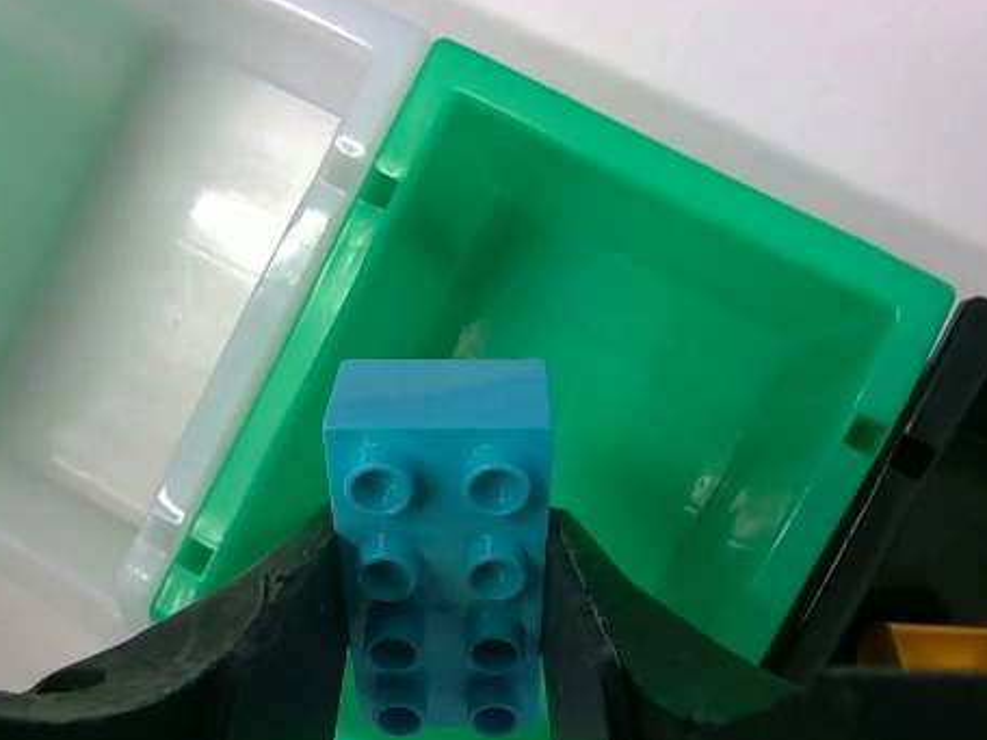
Question: The blue brick less wide than 1 cm?
(a) No (b) Yes
Answer: a

Question: camera to the blue brick distance pls
(a) 23.1 cm (b) 42.8 cm (c) 12.5 cm (d) 6.8 cm
Answer: c

